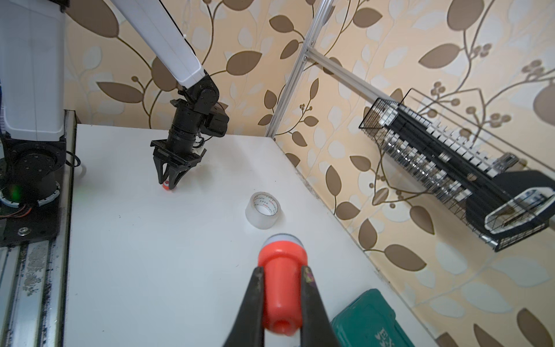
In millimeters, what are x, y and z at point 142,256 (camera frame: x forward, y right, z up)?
(394, -283, -164)

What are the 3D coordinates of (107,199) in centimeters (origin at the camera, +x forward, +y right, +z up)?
(44.8, -40.4, -6.2)

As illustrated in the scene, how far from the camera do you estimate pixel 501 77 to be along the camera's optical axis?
440mm

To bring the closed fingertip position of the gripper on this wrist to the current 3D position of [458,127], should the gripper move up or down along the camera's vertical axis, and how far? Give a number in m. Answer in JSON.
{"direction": "up", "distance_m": 0.151}

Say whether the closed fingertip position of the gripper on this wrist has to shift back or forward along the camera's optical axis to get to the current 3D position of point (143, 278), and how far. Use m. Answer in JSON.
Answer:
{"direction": "forward", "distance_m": 0.273}

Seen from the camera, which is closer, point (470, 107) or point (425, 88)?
point (470, 107)

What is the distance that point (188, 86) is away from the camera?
0.402 meters

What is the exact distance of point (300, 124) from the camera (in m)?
0.904

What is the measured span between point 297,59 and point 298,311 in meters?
0.949

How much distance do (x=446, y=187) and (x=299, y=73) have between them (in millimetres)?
709

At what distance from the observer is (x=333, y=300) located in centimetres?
51.0

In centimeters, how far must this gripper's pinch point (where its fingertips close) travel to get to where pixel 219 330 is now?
36.9

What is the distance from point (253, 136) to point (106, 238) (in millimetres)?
729

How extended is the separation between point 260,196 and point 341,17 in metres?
0.692

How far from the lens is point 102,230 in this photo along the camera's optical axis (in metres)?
0.397

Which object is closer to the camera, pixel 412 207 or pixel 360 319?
pixel 360 319

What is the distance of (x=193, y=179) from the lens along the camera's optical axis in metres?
0.607

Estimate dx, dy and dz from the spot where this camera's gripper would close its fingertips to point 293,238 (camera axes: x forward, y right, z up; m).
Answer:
(0.005, 0.006, 0.018)

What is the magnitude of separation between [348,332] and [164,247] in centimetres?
43.0

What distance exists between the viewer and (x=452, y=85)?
19.87 inches

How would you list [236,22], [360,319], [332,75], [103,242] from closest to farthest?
1. [103,242]
2. [360,319]
3. [236,22]
4. [332,75]

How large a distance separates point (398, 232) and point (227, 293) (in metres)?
0.540

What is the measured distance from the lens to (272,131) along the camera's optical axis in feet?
3.385

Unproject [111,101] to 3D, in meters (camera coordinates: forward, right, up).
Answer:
(0.618, -0.545, 0.204)

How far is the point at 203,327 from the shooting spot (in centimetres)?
35.4

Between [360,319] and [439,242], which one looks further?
[439,242]

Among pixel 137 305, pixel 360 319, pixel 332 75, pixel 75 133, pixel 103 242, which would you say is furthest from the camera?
pixel 332 75
